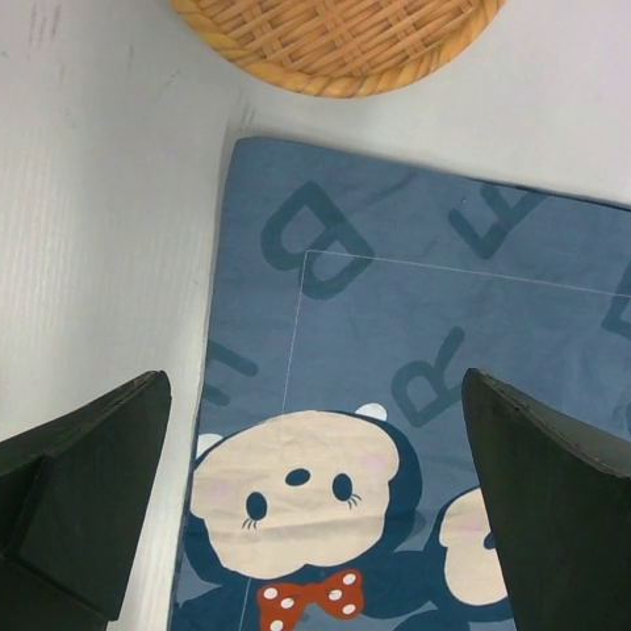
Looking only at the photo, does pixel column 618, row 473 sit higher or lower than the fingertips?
lower
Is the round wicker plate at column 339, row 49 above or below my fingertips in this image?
above
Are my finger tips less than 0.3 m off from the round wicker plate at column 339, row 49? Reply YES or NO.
YES
